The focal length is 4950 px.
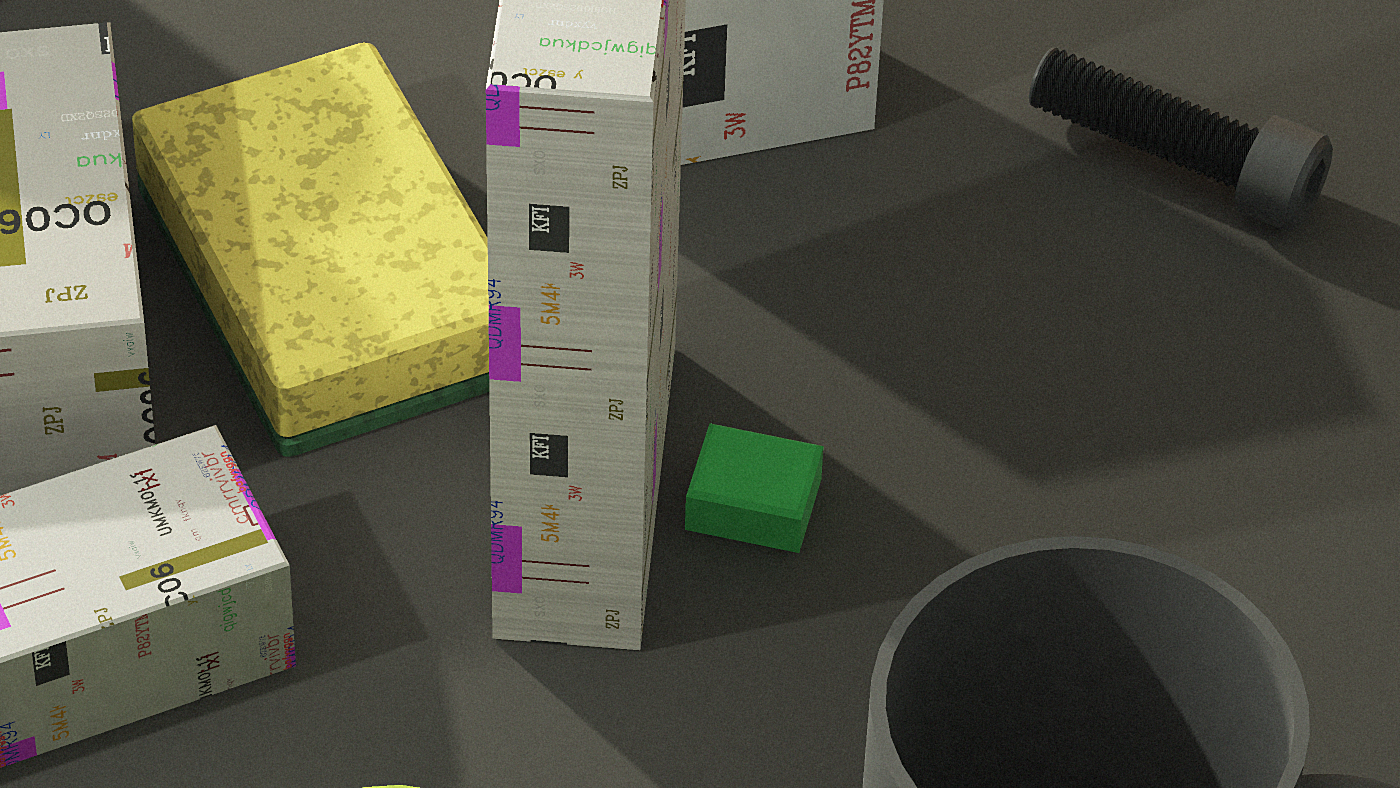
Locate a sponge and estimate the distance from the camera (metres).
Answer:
(322,245), 1.141 metres

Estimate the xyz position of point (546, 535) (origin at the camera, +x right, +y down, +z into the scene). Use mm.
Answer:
(-33, 31, 1071)

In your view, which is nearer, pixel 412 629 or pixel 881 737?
pixel 881 737

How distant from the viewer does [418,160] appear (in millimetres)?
1159

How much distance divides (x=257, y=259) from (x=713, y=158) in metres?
0.12

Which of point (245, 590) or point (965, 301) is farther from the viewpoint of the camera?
point (965, 301)

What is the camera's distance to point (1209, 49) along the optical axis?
4.028ft

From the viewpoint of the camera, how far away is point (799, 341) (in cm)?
116.1

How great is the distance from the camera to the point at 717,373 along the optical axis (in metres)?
1.15

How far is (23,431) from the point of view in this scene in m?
1.10

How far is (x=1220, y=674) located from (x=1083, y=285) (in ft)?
0.67

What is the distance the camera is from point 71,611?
105.6 centimetres

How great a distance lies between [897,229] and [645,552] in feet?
0.45

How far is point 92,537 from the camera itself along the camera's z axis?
3.508ft

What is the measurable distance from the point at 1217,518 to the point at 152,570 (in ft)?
0.80

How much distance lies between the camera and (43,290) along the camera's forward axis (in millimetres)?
1084

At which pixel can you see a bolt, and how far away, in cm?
[1192, 137], 118.3 cm

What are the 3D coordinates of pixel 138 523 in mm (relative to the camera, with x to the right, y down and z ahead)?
(-122, 28, 1072)

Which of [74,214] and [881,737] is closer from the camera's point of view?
[881,737]
